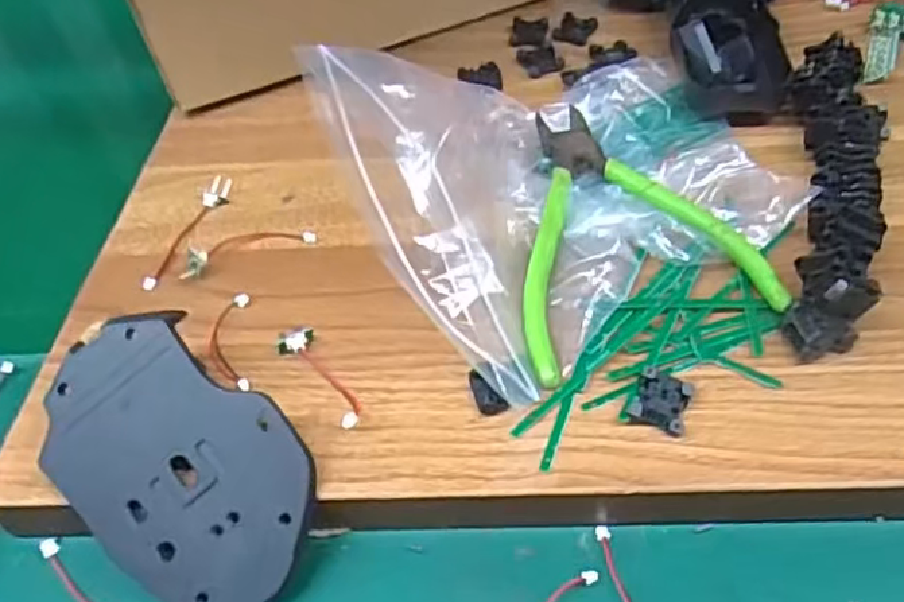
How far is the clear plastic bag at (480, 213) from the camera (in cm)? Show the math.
Opposite edges: (347, 183), (809, 187)
Physical size ≈ 19.7 cm
Size in the image = √((809 - 347)² + (187 - 183)²) = 462 px
Focal length ≈ 850 px
Depth = focal length × physical size / size in the image = 850 × 19.7 / 462 = 36.2 cm
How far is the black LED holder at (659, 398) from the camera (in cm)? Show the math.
Opposite edges: (624, 407), (684, 427)
Physical size ≈ 2.3 cm
Size in the image = √((684 - 624)² + (427 - 407)²) = 63 px
Depth = focal length × physical size / size in the image = 850 × 2.3 / 63 = 31.0 cm
